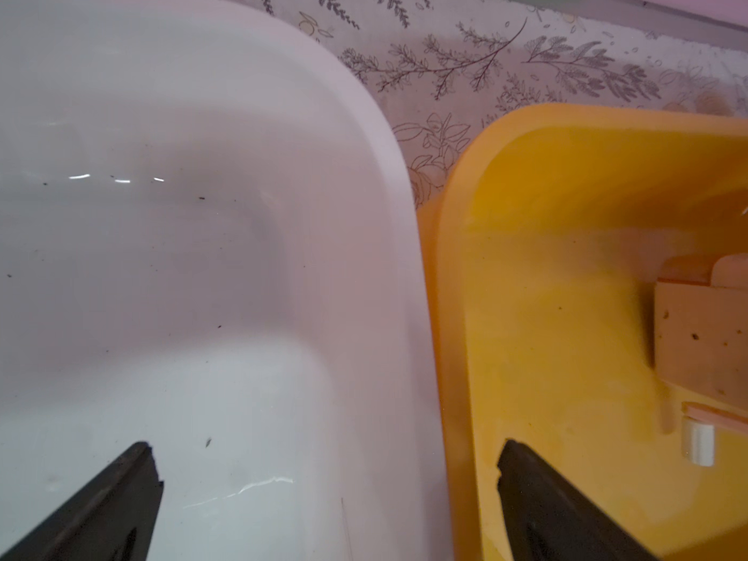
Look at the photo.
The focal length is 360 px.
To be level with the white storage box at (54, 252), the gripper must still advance 5.5 centimeters.
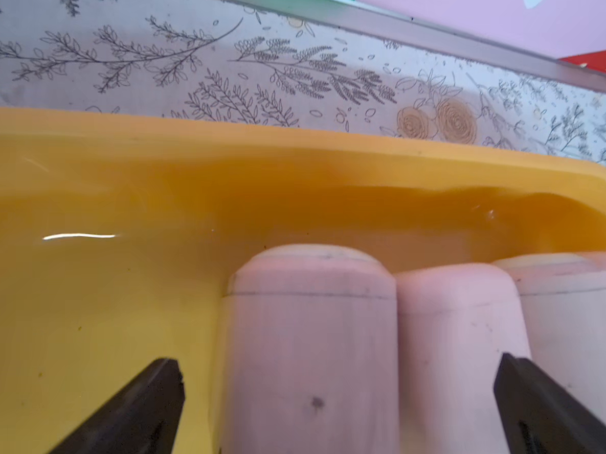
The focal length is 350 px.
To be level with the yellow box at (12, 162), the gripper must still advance 3.2 centimeters.
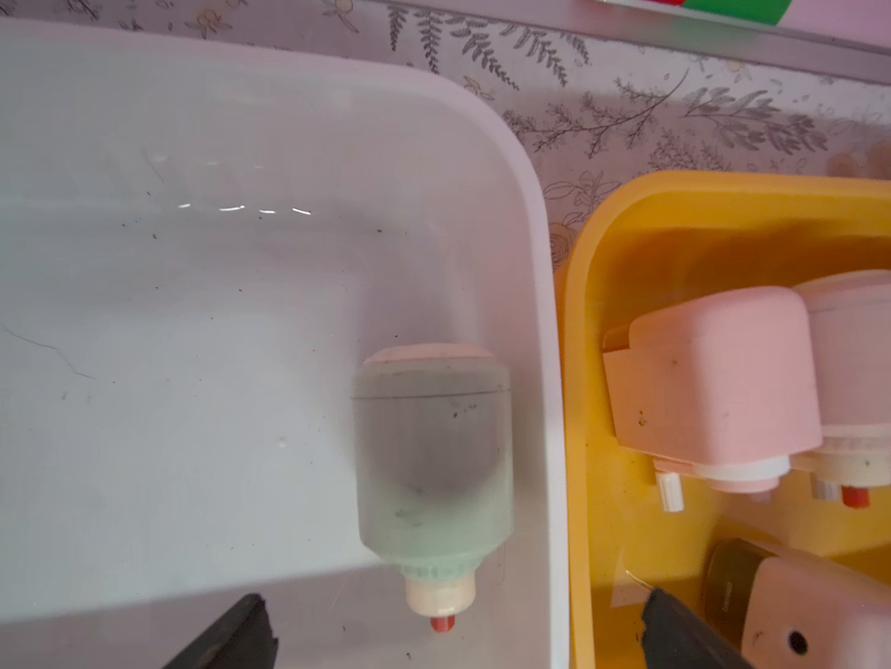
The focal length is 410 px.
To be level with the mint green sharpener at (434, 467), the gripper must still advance 3.2 centimeters.
